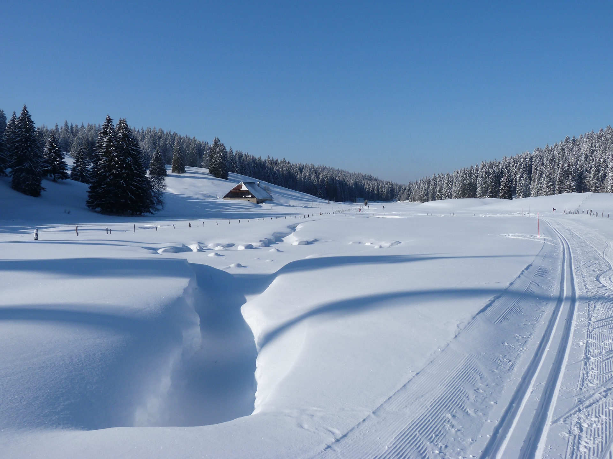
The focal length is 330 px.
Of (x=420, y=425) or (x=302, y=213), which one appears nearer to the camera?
(x=420, y=425)

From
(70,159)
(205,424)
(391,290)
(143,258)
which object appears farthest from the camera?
(70,159)

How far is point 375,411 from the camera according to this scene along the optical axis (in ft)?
11.6

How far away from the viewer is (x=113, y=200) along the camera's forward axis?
1436 inches

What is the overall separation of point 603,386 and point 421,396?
2.29 metres

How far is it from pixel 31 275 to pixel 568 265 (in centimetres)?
1607

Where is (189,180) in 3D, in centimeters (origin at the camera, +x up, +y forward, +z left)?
(1082, 7300, 2576)

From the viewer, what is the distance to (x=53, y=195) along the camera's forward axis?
126ft

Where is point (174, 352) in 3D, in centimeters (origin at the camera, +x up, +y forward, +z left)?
(-212, 571, 228)

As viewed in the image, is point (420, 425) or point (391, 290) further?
point (391, 290)

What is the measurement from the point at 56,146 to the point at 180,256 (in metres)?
41.1

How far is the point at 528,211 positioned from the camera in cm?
5397

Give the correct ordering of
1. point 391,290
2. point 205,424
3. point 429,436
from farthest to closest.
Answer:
1. point 391,290
2. point 205,424
3. point 429,436

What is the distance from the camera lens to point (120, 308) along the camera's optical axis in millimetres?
6414

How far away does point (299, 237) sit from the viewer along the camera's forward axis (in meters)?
19.9

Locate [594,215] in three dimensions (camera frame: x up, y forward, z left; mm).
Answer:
(1586, 38656, -33639)

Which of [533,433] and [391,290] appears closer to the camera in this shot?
[533,433]

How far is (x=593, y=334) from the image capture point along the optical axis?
5438 millimetres

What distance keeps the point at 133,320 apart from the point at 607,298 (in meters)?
9.89

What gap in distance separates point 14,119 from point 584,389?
5440 cm

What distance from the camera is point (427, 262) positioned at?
1134cm

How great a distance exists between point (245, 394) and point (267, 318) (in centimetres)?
220

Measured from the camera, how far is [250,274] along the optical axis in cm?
1138
